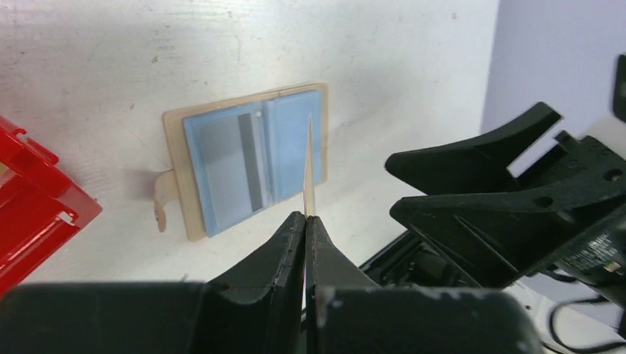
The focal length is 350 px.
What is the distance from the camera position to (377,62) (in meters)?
0.40

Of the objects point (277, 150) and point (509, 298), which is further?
point (277, 150)

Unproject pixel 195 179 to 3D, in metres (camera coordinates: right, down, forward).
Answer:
(-0.089, 0.002, 0.266)

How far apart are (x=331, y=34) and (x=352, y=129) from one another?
0.342 feet

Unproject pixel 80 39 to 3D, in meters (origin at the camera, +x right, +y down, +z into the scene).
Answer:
(-0.129, -0.077, 0.194)

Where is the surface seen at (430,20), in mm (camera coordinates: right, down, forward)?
(157, -208, 461)

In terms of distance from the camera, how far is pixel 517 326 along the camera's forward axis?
1.17 inches

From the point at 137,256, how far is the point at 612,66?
0.72 meters

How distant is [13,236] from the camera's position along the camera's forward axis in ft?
0.54

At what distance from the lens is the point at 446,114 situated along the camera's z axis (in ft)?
1.86

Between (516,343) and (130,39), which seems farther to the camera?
(130,39)

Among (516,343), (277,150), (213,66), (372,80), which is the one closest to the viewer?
(516,343)

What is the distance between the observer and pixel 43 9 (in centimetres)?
18.0

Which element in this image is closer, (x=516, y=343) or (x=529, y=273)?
(x=516, y=343)

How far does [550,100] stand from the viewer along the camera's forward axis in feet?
2.06

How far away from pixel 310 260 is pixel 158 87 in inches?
7.46

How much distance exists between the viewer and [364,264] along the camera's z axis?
48.5 cm

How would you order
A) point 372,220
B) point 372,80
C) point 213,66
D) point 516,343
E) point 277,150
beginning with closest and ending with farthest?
point 516,343 < point 213,66 < point 277,150 < point 372,80 < point 372,220

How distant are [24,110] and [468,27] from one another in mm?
579

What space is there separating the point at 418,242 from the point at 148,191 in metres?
0.45

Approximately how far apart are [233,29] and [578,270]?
29.4cm

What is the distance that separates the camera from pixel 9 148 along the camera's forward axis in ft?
0.40

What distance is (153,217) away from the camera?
24.9 cm
